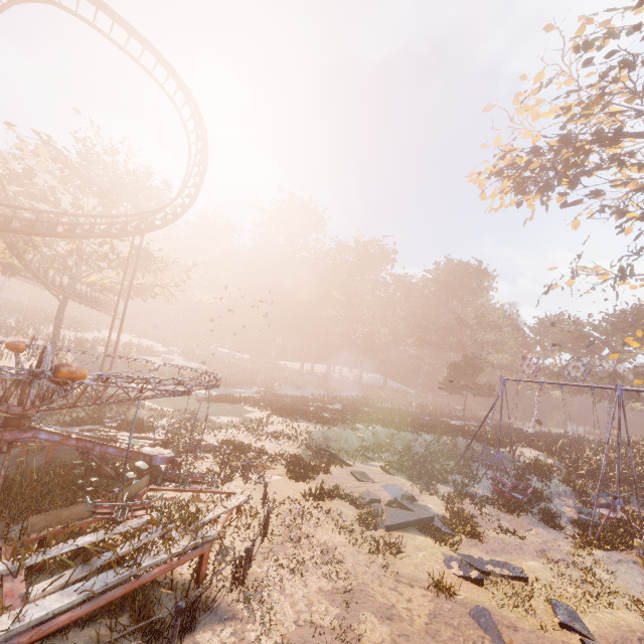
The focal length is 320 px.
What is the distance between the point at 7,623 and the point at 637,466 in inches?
1303

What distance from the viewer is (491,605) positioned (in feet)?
26.0

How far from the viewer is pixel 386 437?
25.7m

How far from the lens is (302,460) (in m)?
16.3

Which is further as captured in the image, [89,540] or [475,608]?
[475,608]

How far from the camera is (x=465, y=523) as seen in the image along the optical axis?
11.8 meters

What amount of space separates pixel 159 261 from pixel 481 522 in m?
29.0

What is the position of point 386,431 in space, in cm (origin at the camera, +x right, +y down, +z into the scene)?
(526, 885, 2611)

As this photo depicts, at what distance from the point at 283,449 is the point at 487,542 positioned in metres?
10.5

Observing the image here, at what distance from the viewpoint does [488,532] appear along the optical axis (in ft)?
39.5

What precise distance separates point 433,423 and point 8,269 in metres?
40.6

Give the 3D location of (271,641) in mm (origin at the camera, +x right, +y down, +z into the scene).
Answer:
(-873, 5488, 5531)

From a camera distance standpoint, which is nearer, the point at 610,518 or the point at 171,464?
the point at 171,464

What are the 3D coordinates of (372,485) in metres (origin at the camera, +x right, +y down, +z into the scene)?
(2.42, 7.78, 15.31)

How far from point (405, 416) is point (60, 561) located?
110ft

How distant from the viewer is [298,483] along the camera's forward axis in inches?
520

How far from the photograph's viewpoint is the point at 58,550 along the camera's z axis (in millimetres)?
5992

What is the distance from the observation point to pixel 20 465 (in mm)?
10305

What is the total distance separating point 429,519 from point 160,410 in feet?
54.9

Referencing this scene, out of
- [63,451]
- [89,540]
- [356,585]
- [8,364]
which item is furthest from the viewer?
[8,364]

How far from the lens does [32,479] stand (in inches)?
376

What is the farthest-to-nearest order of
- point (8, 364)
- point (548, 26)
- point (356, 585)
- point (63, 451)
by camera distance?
1. point (8, 364)
2. point (548, 26)
3. point (63, 451)
4. point (356, 585)

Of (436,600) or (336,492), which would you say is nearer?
(436,600)
